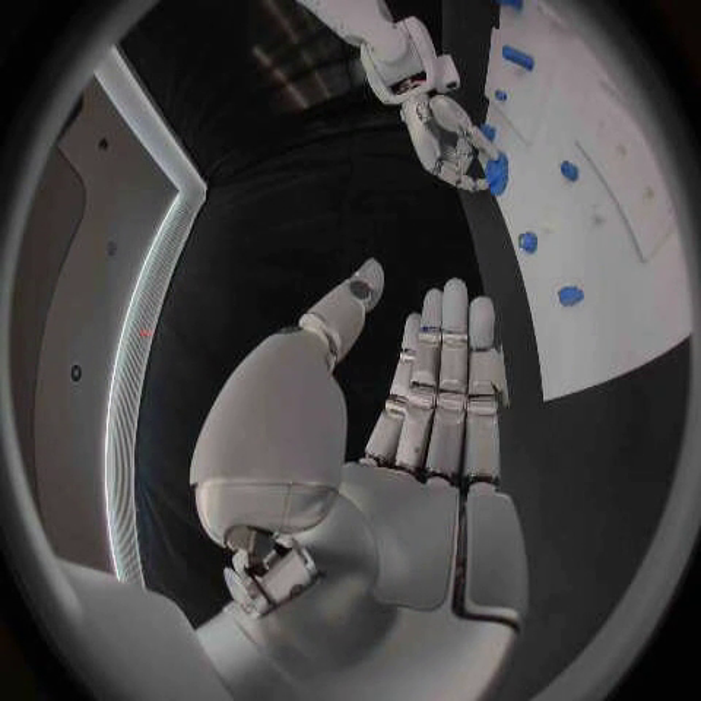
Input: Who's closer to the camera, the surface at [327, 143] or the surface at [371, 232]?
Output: It's the surface at [371, 232].
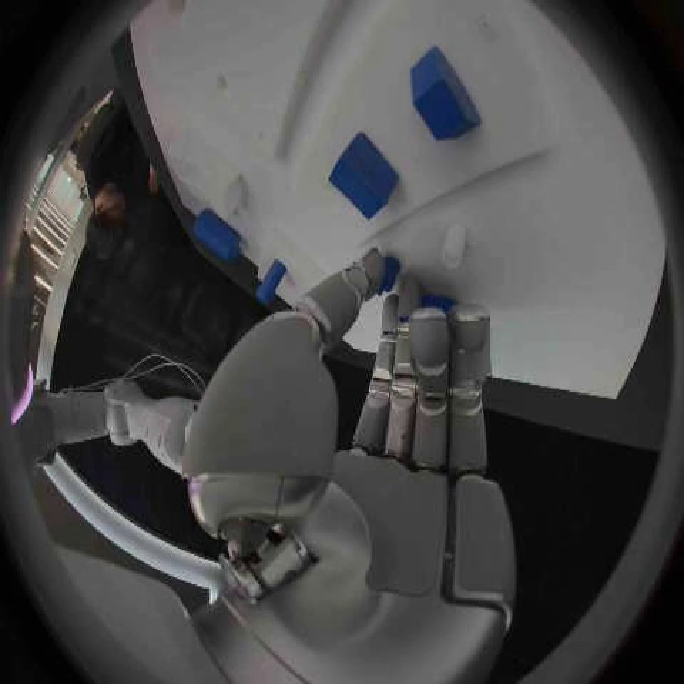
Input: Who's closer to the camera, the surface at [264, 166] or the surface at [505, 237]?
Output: It's the surface at [505, 237].
